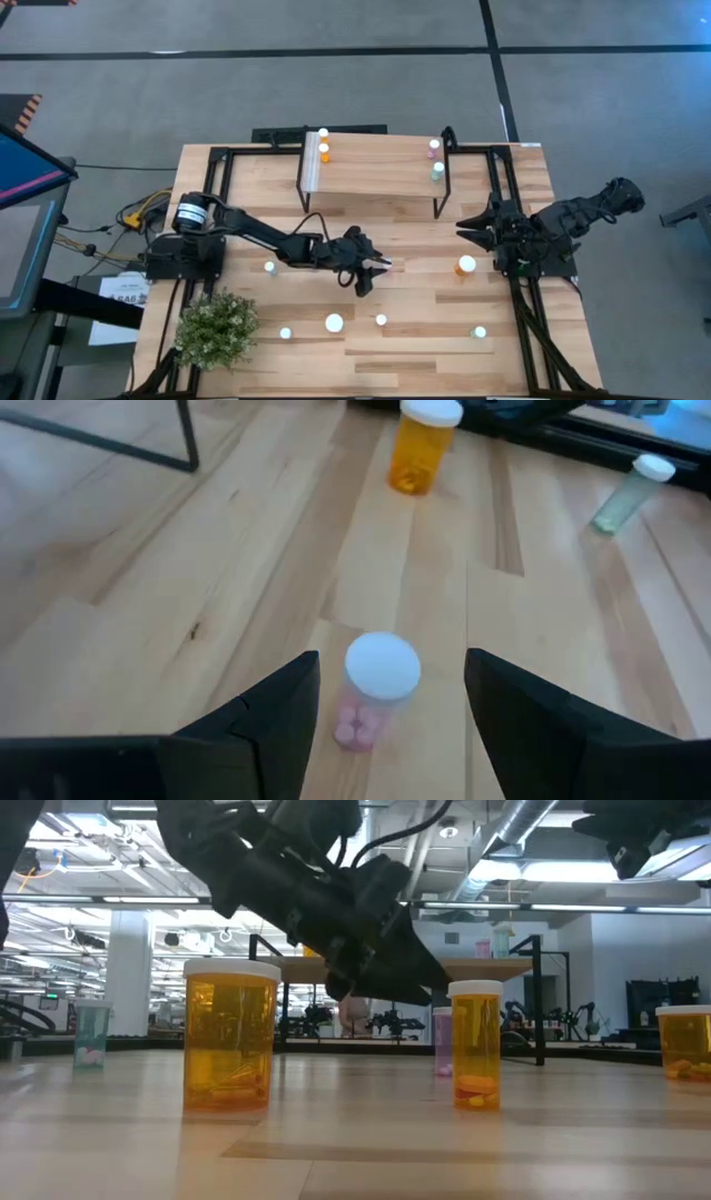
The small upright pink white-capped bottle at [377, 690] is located 1.3 centimeters from the end effector's fingertips.
